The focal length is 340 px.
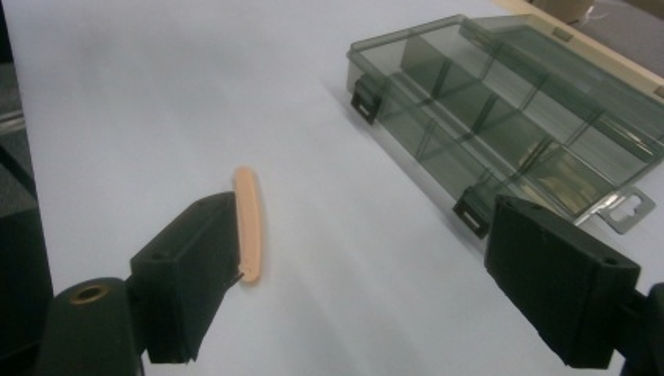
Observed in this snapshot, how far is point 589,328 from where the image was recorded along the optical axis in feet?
0.22

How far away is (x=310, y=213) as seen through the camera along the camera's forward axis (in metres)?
0.22

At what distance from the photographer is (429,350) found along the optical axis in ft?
0.58

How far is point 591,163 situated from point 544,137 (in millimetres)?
77

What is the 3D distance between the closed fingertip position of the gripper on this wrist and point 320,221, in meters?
0.11

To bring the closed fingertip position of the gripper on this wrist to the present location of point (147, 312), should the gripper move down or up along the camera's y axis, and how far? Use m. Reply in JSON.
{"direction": "down", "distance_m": 0.017}

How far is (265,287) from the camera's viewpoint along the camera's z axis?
0.619 ft

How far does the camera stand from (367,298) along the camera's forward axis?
0.19 m

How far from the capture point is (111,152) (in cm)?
23.5

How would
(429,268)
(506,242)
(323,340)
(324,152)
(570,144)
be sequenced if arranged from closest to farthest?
(506,242) < (323,340) < (429,268) < (324,152) < (570,144)

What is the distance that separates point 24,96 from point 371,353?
31.1 centimetres

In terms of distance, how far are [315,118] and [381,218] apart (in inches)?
3.97

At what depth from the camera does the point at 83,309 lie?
0.186 ft

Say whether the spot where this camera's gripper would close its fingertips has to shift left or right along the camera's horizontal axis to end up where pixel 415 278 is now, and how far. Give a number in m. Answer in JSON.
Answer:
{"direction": "right", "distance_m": 0.041}

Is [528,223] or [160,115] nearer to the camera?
[528,223]

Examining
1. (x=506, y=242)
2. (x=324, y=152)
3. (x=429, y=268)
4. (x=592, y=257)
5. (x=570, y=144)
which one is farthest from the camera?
(x=570, y=144)

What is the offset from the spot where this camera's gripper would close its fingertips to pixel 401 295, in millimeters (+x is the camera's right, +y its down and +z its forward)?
(31, 54, 80)

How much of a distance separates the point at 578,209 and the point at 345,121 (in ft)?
0.57

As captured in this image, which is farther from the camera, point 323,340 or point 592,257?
point 323,340

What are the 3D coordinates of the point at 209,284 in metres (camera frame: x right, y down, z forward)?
(-0.028, 0.022, 0.077)

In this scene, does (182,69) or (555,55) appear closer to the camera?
(182,69)

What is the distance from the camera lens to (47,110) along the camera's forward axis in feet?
0.83

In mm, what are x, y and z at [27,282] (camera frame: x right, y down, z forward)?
(-162, 51, 181)

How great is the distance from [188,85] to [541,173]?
27.9 centimetres

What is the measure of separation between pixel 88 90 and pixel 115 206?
0.397 feet

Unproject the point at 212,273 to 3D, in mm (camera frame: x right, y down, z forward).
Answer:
(-27, 20, 78)

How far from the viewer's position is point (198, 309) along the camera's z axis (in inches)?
2.80
